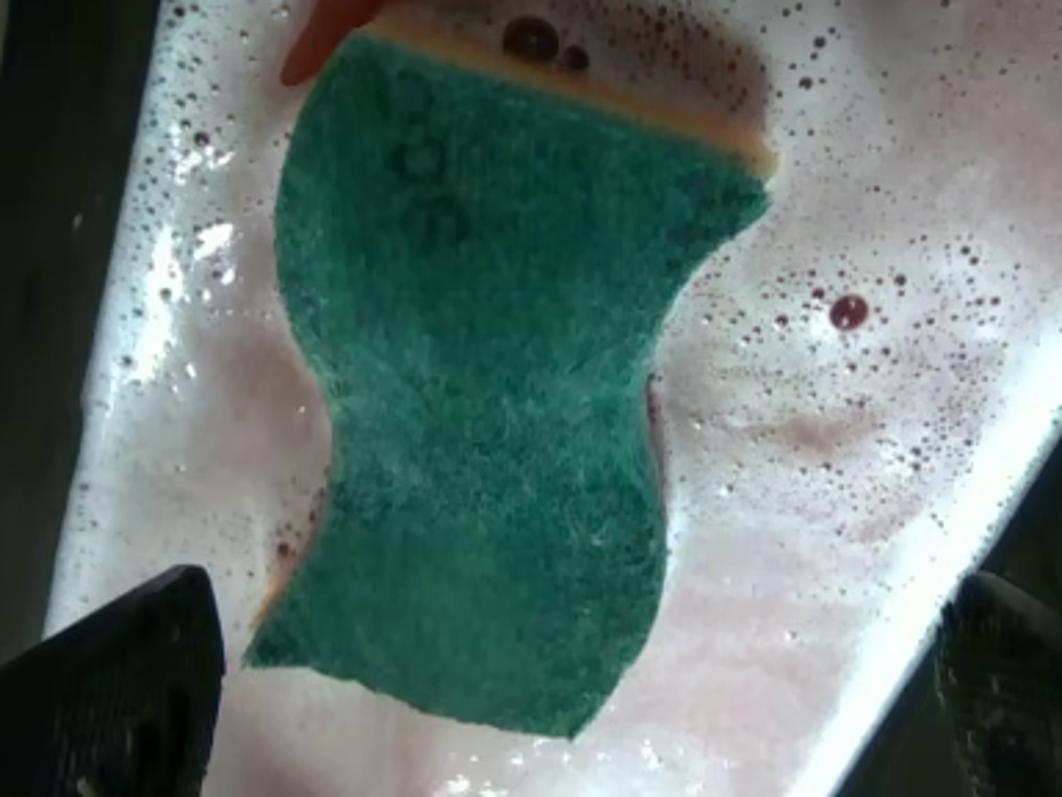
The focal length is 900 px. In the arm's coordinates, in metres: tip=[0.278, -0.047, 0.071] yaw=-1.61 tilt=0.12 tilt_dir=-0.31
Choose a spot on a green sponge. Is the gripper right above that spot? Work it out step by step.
Green sponge: at (493, 366)
Going straight down, the gripper lands at: (563, 396)
Error right in the picture: about -0.011 m
Error up in the picture: about 0.006 m
Picture right, in the arm's axes = (cos(yaw), sin(yaw)) = (cos(-1.61), sin(-1.61)) = (-0.039, -0.999)
Picture up, in the arm's axes = (-sin(yaw), cos(yaw)) = (0.999, -0.039)
Move = error right * picture right + error up * picture up = -0.011 * (-0.039, -0.999) + 0.006 * (0.999, -0.039) = (0.006, 0.011) m
New position = tip + move = (0.278, -0.047) + (0.006, 0.011) = (0.284, -0.036) m
Distance to move = sqrt(0.006^2 + 0.011^2) = 0.013 m
Lined up (within 0.02 m)? 0.013 < 0.02, so yes
